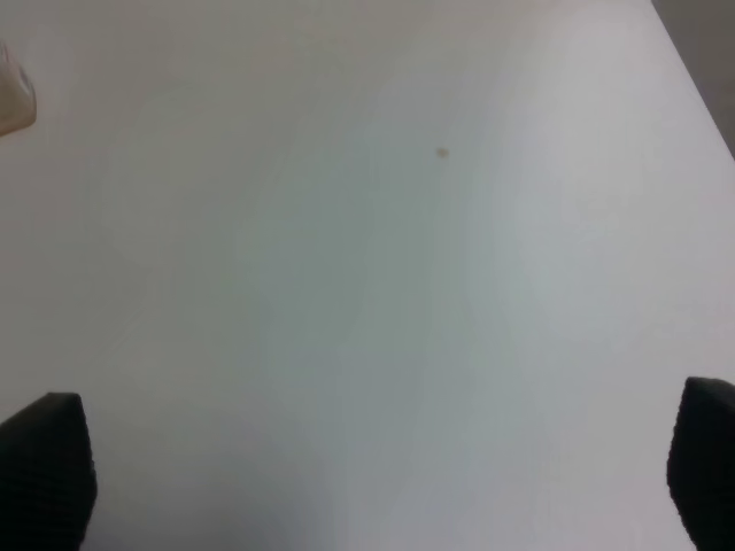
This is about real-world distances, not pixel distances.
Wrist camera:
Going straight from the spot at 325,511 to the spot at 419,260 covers 15cm.
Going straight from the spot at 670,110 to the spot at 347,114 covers 22cm.
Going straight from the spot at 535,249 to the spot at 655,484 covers 14cm.
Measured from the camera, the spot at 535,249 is 41cm away.
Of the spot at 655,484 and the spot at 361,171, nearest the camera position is the spot at 655,484.
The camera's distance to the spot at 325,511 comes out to 33cm.
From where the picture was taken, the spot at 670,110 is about 47cm away.
